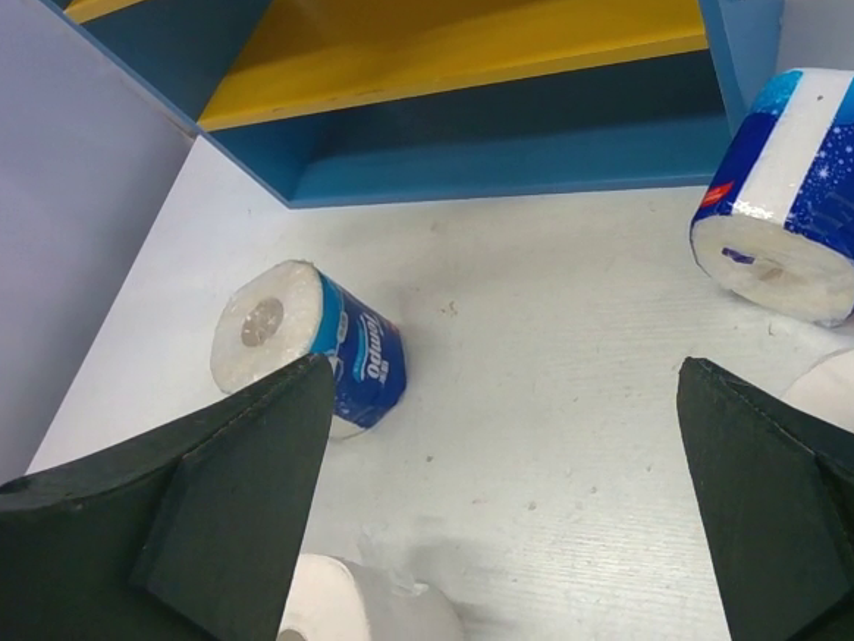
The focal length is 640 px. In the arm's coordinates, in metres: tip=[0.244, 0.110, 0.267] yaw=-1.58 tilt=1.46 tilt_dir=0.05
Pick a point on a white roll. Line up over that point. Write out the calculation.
White roll: pixel (349, 605)
Spot straight below the gripper: (722, 556)
Gap right in the picture ≈ -0.176 m
Gap up in the picture ≈ -0.026 m
Picture right, in the arm's axes = (cos(yaw), sin(yaw)) = (cos(-1.58), sin(-1.58)) = (-0.009, -1.000)
Picture up, in the arm's axes = (-sin(yaw), cos(yaw)) = (1.000, -0.009)
Move = gap right × picture right + gap up × picture up = -0.176 × (-0.009, -1.000) + (-0.026) × (1.000, -0.009) = (-0.024, 0.176) m
New position = tip + move = (0.244, 0.110) + (-0.024, 0.176) = (0.220, 0.286) m
Length of the move = √((-0.024)² + 0.176²) = 0.178 m
Lined up to begin with (within 0.02 m)? 0.178 ≥ 0.02, so no
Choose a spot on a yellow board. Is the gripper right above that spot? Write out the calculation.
Yellow board: pixel (449, 13)
Spot straight below the gripper: (722, 556)
Gap right in the picture ≈ -0.120 m
Gap up in the picture ≈ 0.392 m
Picture right, in the arm's axes = (cos(yaw), sin(yaw)) = (cos(-1.58), sin(-1.58)) = (-0.009, -1.000)
Picture up, in the arm's axes = (-sin(yaw), cos(yaw)) = (1.000, -0.009)
Move = gap right × picture right + gap up × picture up = -0.120 × (-0.009, -1.000) + 0.392 × (1.000, -0.009) = (0.393, 0.116) m
New position = tip + move = (0.244, 0.110) + (0.393, 0.116) = (0.637, 0.226) m
Length of the move = √(0.393² + 0.116²) = 0.410 m
Lined up (within 0.02 m)? 0.410 ≥ 0.02, so no
